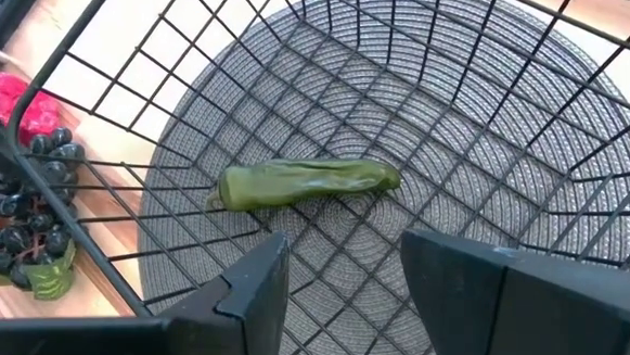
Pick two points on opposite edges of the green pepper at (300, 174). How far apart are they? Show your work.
Physical size ≈ 2.7 cm
Edges: (299, 160), (304, 199)
Apparent size = √((304 − 299)² + (199 − 160)²) = 39 px
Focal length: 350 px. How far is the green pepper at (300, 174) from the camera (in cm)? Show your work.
Distance from the camera = focal length × physical size / apparent size = 350 × 2.7 / 39 = 24.2 cm
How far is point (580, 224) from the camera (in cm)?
21.7
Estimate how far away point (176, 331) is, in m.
0.035
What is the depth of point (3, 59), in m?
0.400
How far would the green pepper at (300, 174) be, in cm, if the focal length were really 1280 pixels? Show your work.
Distance from the camera = focal length × physical size / apparent size = 1280 × 2.7 / 39 = 88.6 cm
